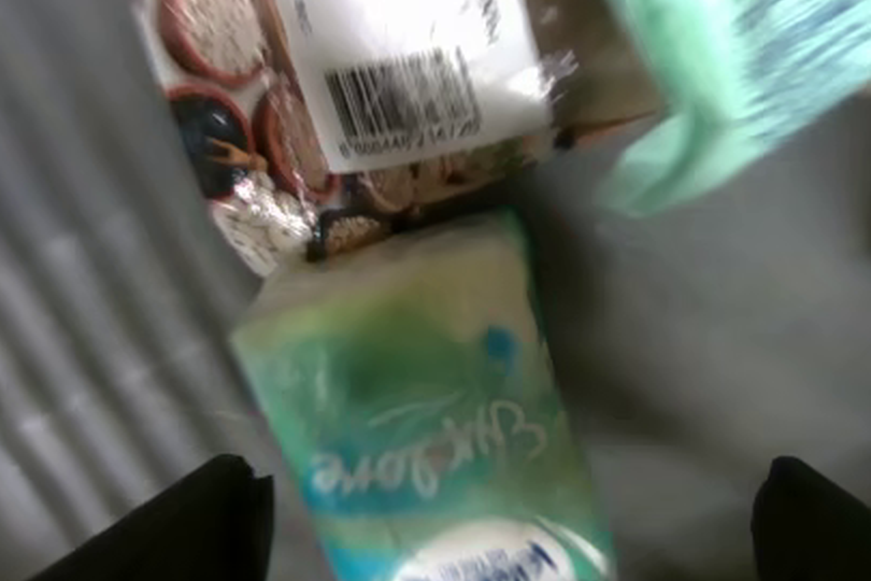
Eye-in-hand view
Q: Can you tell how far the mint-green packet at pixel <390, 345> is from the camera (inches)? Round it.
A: 4 in
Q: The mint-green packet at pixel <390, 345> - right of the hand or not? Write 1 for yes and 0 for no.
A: 0
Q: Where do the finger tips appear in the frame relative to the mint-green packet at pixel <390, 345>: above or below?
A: below
